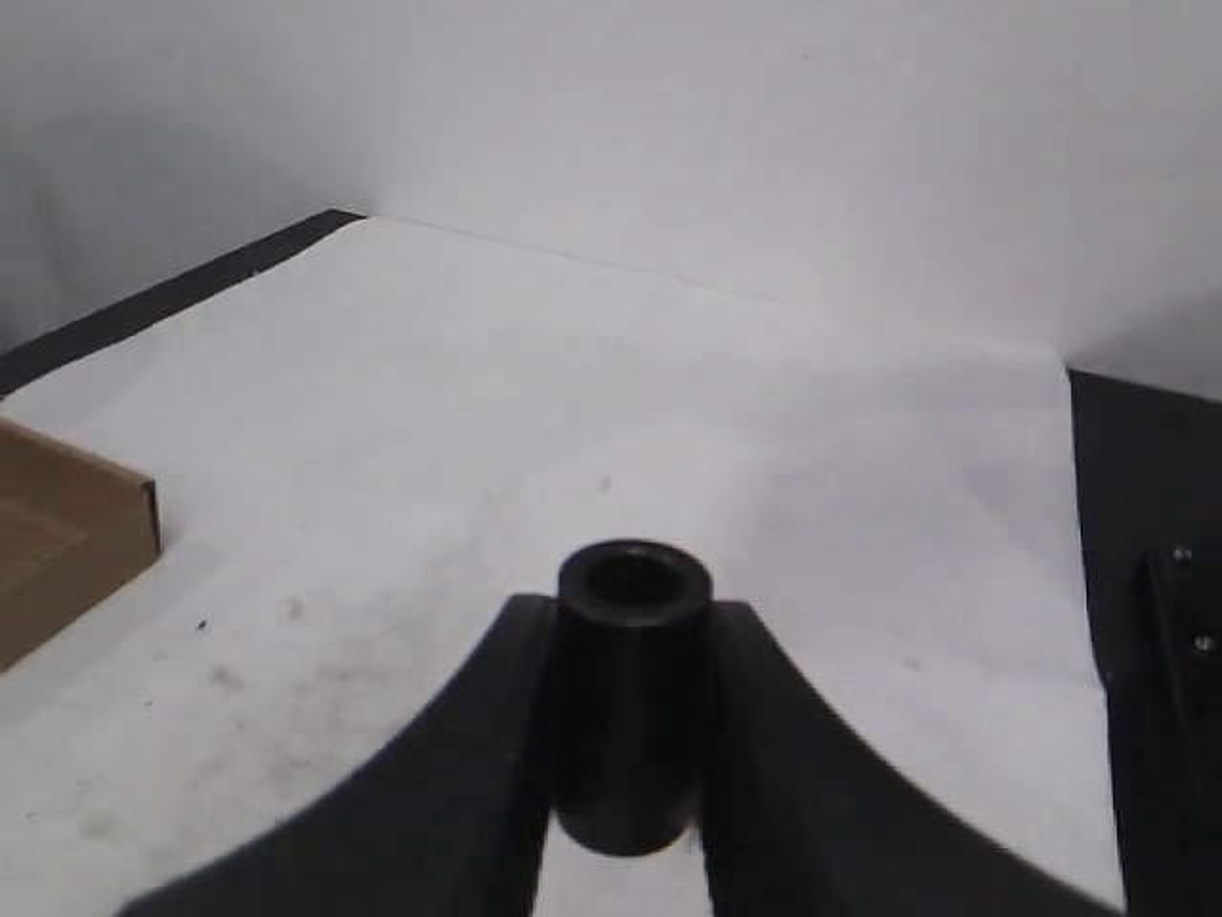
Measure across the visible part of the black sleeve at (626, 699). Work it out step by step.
Physical span ≈ 3.7 cm
Opposite edges: (617, 856), (637, 542)
Apparent span = sqrt((637 - 617)^2 + (856 - 542)^2) = 315 px
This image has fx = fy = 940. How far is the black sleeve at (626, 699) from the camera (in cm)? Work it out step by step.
Distance = focal length * physical span / apparent span = 940 * 3.7 / 315 = 11.0 cm
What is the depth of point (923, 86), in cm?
62.0
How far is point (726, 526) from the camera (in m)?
0.487
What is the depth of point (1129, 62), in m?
0.570
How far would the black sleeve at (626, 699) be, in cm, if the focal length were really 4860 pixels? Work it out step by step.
Distance = focal length * physical span / apparent span = 4860 * 3.7 / 315 = 57.1 cm
